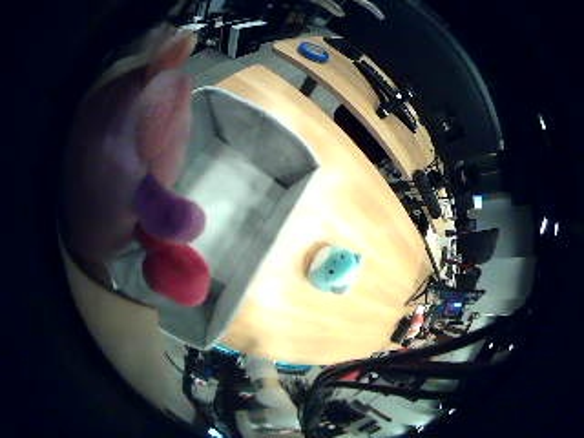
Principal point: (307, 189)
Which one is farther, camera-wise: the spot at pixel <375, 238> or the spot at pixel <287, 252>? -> spot at pixel <375, 238>
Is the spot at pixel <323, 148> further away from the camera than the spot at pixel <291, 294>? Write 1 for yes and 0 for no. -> 1
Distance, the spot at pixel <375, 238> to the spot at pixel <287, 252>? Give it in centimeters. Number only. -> 31.3
